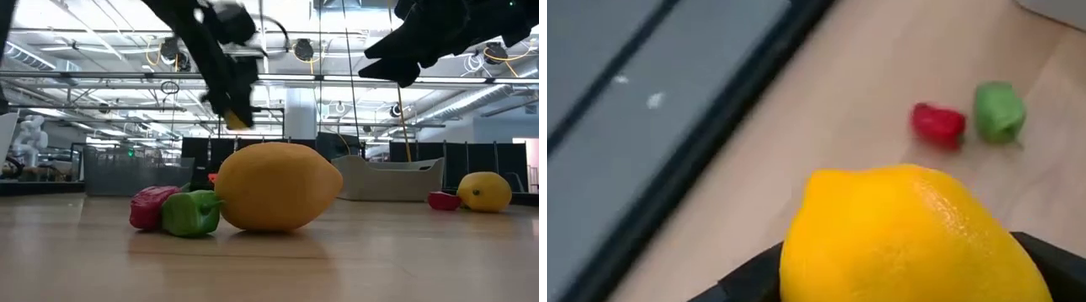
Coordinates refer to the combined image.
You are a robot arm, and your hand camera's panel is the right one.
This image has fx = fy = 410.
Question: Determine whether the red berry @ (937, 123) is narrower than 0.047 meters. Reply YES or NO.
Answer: YES

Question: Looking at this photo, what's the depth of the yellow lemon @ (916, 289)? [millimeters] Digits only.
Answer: 67

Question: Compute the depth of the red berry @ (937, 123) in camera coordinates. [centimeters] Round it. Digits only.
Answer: 24

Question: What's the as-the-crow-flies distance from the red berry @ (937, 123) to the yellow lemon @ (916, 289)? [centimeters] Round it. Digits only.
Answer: 19

